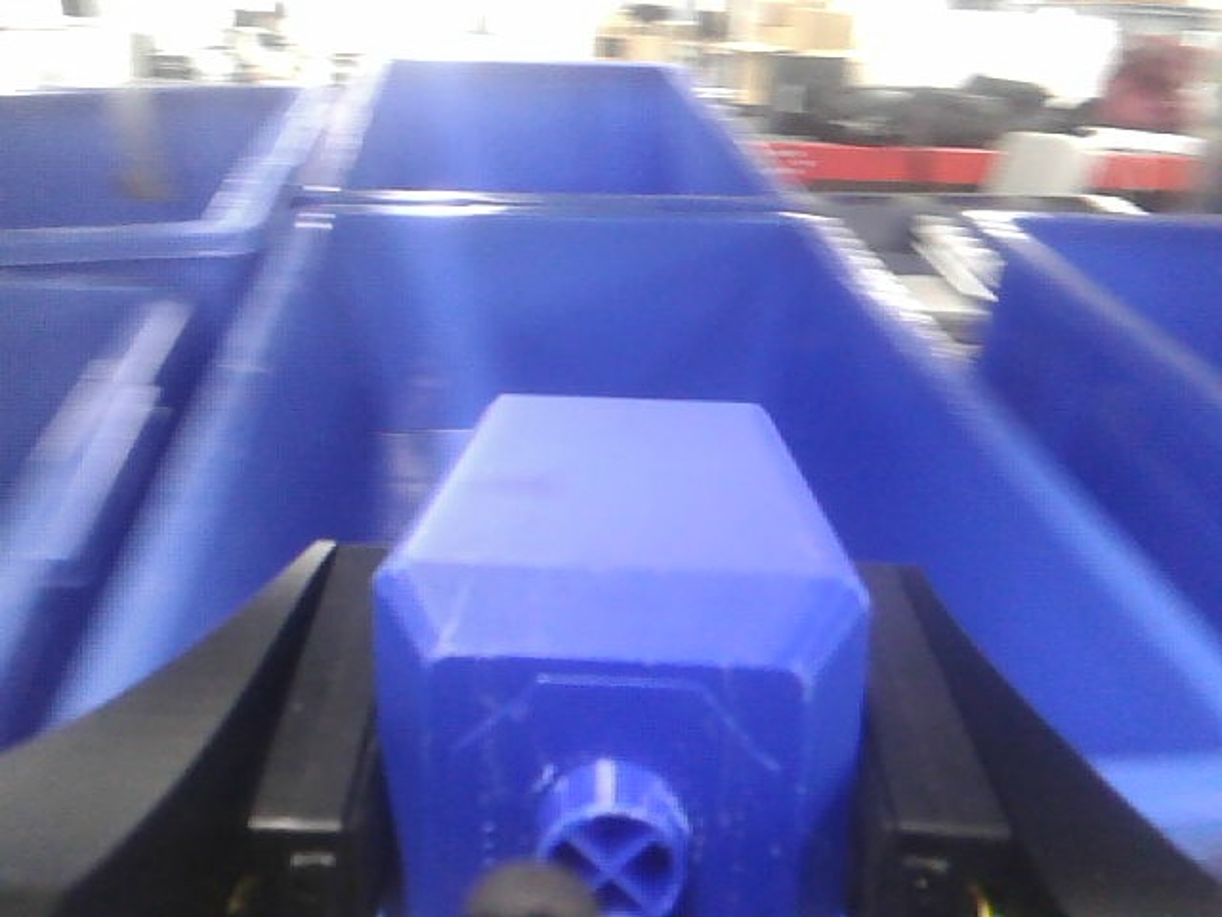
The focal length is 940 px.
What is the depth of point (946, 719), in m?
0.083
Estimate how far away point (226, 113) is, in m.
0.807
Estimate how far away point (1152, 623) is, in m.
0.327
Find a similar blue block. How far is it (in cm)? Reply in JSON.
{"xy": [621, 644], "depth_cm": 7.3}
